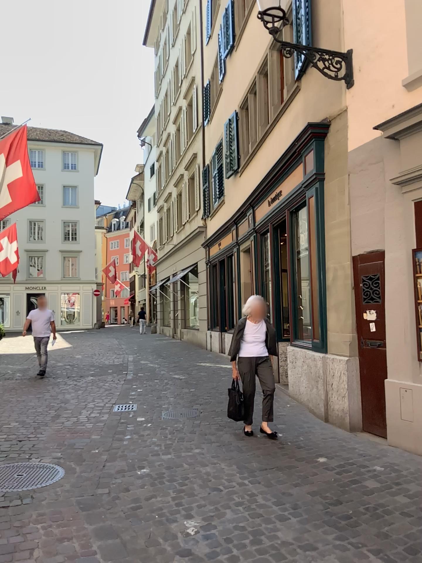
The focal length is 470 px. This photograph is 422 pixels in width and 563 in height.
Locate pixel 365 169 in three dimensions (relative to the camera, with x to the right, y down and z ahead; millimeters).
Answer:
(1576, -1138, 4824)

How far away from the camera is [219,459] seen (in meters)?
4.23

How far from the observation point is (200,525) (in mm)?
3025

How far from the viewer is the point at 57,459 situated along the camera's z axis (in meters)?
4.30

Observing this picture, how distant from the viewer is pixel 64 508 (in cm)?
330

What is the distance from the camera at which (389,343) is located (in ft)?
14.8

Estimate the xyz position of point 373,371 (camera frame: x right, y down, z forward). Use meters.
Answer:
(1.63, 0.93, 4.73)

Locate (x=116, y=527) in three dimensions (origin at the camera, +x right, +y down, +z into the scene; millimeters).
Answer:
(-619, 1608, 3039)

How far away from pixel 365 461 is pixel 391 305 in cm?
146

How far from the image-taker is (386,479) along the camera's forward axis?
11.8 feet

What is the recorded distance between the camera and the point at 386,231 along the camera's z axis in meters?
4.58

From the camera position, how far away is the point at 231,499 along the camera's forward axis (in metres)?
3.40

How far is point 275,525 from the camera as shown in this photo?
2975 mm

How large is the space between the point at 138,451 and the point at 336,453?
1867mm
